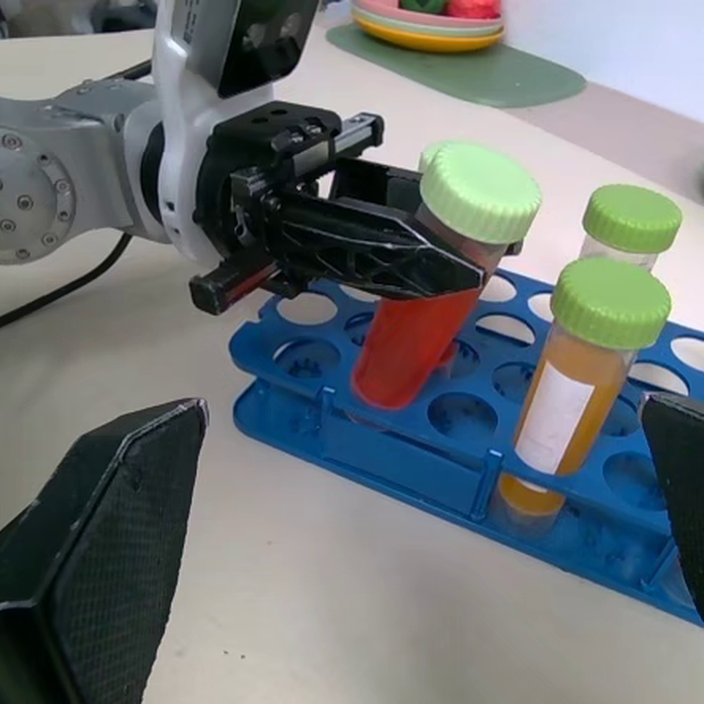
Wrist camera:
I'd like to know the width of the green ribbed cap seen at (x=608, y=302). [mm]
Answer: I'd estimate 32 millimeters.
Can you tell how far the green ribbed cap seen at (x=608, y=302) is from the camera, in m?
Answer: 0.183 meters.
